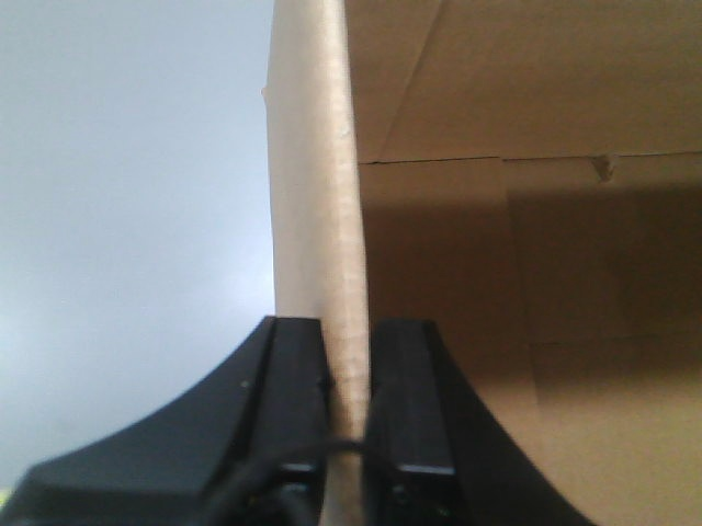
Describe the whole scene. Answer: A black two-fingered gripper is at the bottom of the view, with the edge of a brown cardboard panel between its fingers. To the right is the inside of what looks like a cardboard box, partly in shadow. To the left is a smooth, plain pale grey-blue surface.
How far is point <547, 313> from where the picture was taken? Roughly is fine. Answer: 35 centimeters.
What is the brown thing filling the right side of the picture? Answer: The inside of a cardboard box
Give me the range from the camera to point <296, 30>. Roughly is fine. Answer: 14 centimeters.
point <283, 441> or point <518, 355> nearer to camera Answer: Point <283, 441>.
Find the distance between the box @ <570, 330> and the camera. Roughly is fine. Answer: 35 centimeters.
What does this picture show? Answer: It shows a black gripper with its fingers on either side of a cardboard box's edge, next to a plain pale grey surface.
